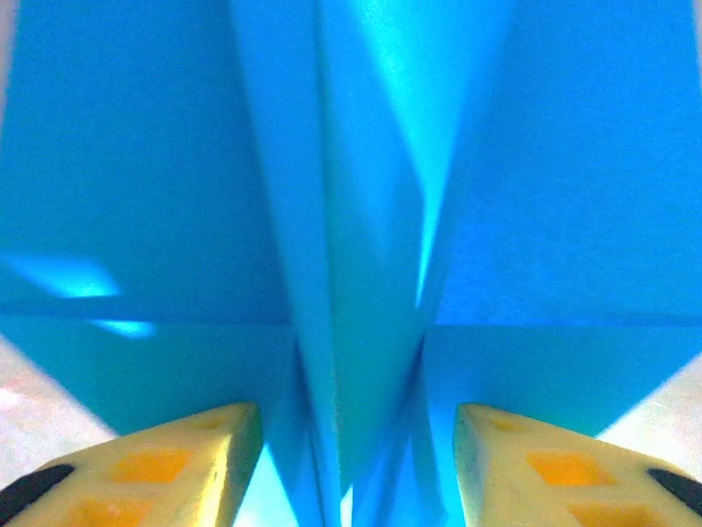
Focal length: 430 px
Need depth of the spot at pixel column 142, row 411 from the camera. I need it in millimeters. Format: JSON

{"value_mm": 102}

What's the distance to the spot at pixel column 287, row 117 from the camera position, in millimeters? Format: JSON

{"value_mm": 86}

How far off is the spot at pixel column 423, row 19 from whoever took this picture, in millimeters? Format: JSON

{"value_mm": 82}

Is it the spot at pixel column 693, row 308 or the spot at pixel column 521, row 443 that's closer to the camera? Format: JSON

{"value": "spot at pixel column 521, row 443"}

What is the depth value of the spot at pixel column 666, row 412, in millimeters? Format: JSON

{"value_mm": 108}

